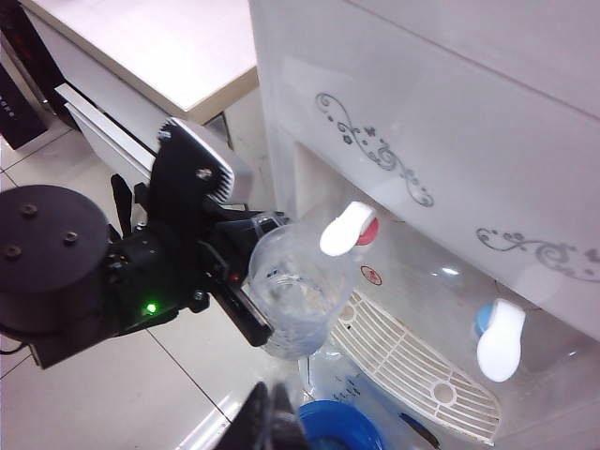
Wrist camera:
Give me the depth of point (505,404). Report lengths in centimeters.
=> 38.3
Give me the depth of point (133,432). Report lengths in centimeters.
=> 95.9
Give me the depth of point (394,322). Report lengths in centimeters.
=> 44.5
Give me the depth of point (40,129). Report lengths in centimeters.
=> 157.6
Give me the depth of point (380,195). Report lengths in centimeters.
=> 24.9
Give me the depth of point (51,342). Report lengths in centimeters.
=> 21.7
